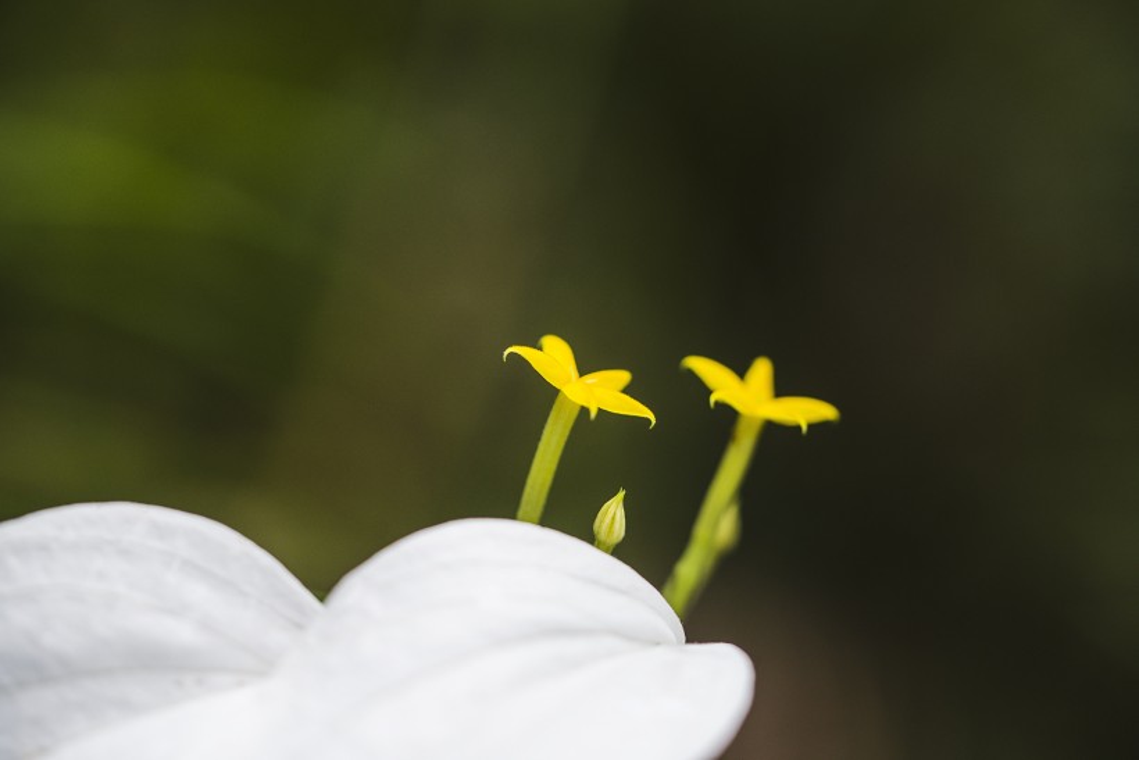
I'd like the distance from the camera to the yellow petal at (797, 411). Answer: 17.4 centimetres
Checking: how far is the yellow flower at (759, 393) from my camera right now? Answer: 17.8 centimetres
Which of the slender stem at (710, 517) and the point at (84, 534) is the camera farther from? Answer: the slender stem at (710, 517)
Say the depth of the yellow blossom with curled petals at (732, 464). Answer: 18.0 centimetres
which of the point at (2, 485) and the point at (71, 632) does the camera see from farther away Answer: the point at (2, 485)
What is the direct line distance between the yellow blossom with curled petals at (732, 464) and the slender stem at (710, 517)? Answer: 0.6 centimetres
